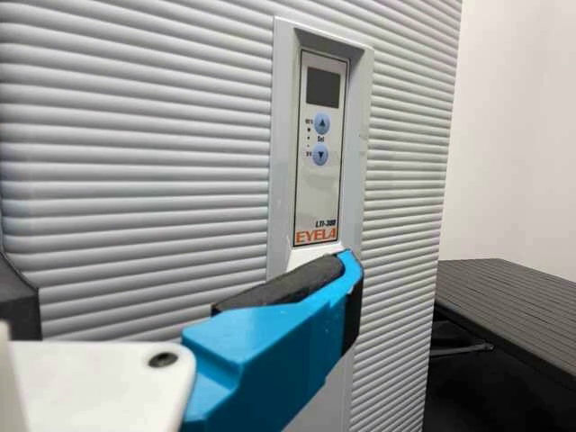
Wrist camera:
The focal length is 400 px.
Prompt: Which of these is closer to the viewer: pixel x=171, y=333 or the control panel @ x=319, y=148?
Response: Pixel x=171, y=333.

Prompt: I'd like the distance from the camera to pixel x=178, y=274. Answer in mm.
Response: About 188 mm.

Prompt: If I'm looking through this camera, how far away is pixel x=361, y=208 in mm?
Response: About 259 mm.

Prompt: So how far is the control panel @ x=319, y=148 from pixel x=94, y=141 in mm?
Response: About 120 mm.

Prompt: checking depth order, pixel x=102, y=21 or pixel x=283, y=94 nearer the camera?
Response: Pixel x=102, y=21.

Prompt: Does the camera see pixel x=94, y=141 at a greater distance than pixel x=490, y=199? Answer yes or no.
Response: No.

